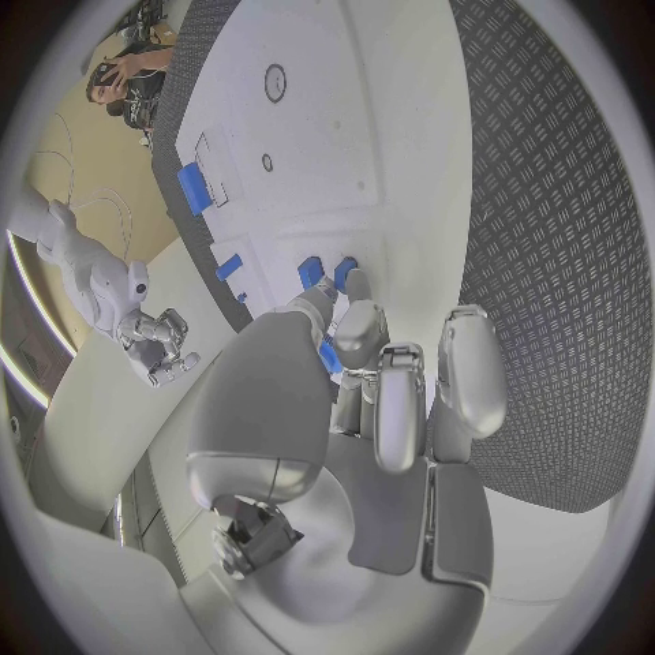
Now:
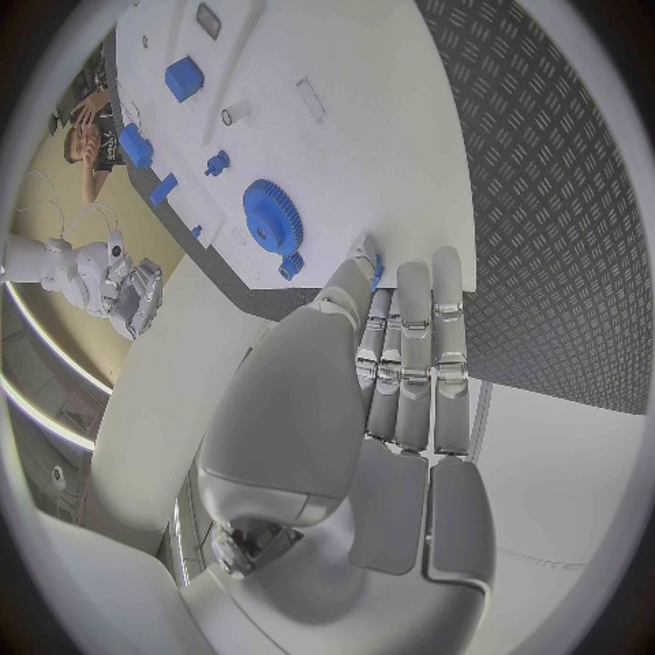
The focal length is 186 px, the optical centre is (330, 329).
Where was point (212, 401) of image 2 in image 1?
[177, 396]
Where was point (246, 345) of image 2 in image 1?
[219, 349]
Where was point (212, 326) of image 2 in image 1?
[190, 322]
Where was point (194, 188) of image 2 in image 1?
[258, 281]
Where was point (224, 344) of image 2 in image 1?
[198, 343]
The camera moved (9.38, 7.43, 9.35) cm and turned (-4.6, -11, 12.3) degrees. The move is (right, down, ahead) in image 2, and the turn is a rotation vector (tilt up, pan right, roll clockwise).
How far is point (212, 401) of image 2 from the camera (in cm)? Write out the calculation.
In image 1: (177, 396)
Lens distortion: too large to triangulate
Estimated depth ≈ 125.2 cm
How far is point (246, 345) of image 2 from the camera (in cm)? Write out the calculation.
In image 1: (219, 349)
Lens distortion: too large to triangulate
Estimated depth ≈ 150.4 cm
